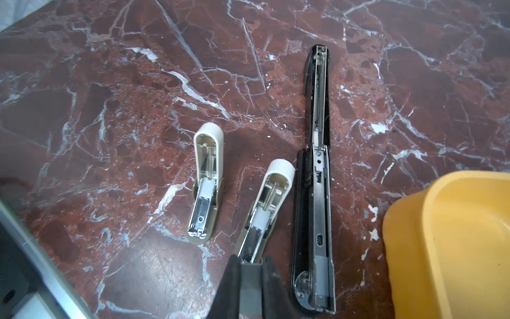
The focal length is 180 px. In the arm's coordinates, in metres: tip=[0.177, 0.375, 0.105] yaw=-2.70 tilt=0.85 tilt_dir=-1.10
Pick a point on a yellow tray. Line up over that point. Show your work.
Yellow tray: pixel (447, 226)
Going straight down, the gripper lands at: (246, 263)
Error right in the image ~ 0.206 m
Error up in the image ~ 0.020 m
Image right, in the arm's axes = (cos(yaw), sin(yaw)) = (cos(-2.70), sin(-2.70)) = (-0.904, -0.427)
Image up, in the arm's axes = (-sin(yaw), cos(yaw)) = (0.427, -0.904)
Move = error right * image right + error up * image up = 0.206 * (-0.904, -0.427) + 0.020 * (0.427, -0.904) = (-0.178, -0.106) m
Target = tip + move = (0.177, 0.375) + (-0.178, -0.106) = (-0.001, 0.269) m
Distance to move = sqrt((-0.178)**2 + (-0.106)**2) = 0.207 m
Lined up before moving (within 0.02 m)? 0.207 >= 0.02, so no
